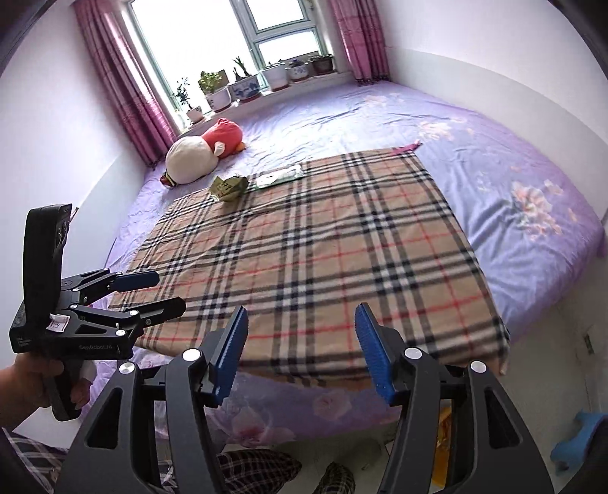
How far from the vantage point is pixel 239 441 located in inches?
14.86

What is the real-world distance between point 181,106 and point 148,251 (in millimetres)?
1729

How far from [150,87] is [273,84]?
0.99 m

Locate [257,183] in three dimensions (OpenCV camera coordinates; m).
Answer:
(-0.088, -0.127, 0.426)

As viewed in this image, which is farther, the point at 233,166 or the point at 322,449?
the point at 233,166

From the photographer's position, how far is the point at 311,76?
59.76 inches

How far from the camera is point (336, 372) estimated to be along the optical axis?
17.4 cm

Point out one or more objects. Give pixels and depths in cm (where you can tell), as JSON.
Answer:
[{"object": "crumpled yellow-green wrapper", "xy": [228, 186], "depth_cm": 39.6}, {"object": "purple sheet", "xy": [512, 182]}, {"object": "red-and-white plush toy", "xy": [205, 150], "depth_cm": 109.9}, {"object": "flat green-and-white packet", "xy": [278, 176], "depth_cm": 41.8}, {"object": "plaid blanket", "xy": [323, 247], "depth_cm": 27.1}]

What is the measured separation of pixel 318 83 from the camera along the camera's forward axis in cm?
152.7

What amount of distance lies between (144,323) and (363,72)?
1998mm

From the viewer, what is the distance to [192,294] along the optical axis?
11.01 inches

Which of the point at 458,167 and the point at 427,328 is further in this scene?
the point at 458,167

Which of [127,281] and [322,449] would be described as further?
[322,449]

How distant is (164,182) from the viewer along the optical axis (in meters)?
1.13

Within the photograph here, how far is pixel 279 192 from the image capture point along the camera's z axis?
391 millimetres

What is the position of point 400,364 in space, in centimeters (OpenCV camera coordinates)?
(3.7, 4.3, 7.5)

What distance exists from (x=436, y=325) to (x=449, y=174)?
2.332ft

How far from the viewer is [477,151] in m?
0.69
